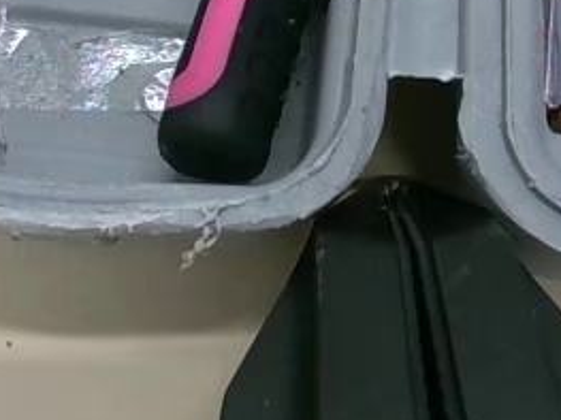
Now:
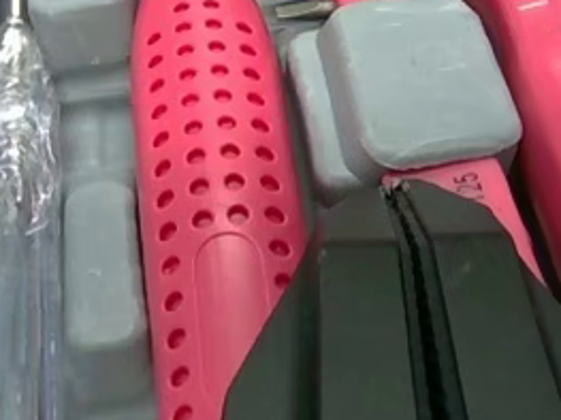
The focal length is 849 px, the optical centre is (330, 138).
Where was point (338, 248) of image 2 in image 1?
on the gripper
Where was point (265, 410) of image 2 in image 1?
on the gripper
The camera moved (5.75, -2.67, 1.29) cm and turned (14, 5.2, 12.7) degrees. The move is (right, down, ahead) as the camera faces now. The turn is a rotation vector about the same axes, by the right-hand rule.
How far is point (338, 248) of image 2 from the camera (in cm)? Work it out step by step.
Match in image 1: it moves with the camera, so can't triangulate
Estimated depth ≈ 7.8 cm
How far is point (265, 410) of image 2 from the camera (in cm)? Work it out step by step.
Match in image 1: it moves with the camera, so can't triangulate
Estimated depth ≈ 6.3 cm
